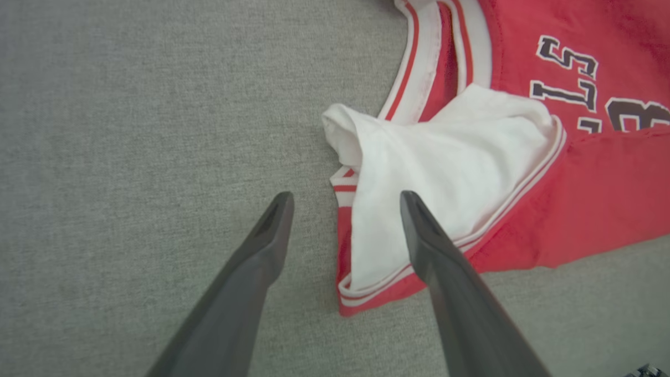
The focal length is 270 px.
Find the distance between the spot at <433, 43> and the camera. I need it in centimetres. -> That's 16.3 centimetres.
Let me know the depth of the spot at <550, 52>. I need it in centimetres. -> It's about 18.0 centimetres away.
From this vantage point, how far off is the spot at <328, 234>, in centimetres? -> Roughly 14.7 centimetres from the viewpoint.
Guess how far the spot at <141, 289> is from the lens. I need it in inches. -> It's about 5.0 inches away.
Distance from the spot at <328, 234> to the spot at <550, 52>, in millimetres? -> About 199 millimetres.
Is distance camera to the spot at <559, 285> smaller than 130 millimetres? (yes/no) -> no
